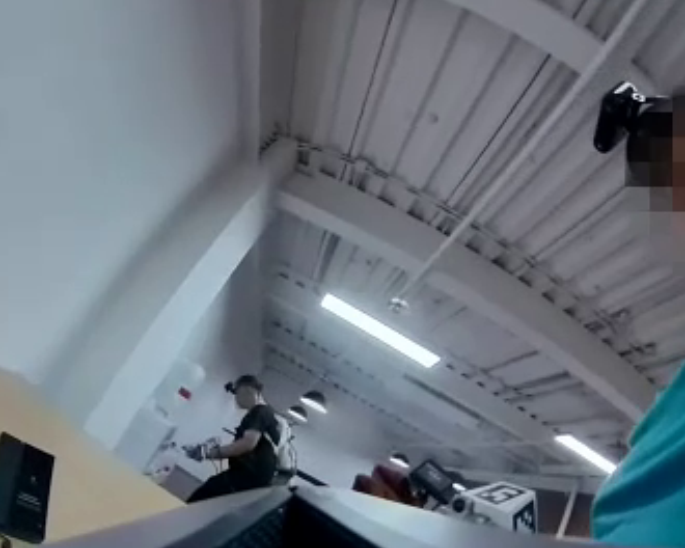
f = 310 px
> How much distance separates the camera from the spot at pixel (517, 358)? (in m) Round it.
Close to 3.36 meters.
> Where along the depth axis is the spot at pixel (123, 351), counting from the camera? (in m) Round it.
Its depth is about 1.34 meters.
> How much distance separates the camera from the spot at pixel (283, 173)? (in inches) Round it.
94 inches.
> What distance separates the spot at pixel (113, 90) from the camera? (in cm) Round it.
I'd estimate 89 centimeters.
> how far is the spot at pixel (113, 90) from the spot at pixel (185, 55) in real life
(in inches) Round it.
My estimate is 16 inches.
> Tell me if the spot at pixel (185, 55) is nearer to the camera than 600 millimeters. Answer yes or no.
no
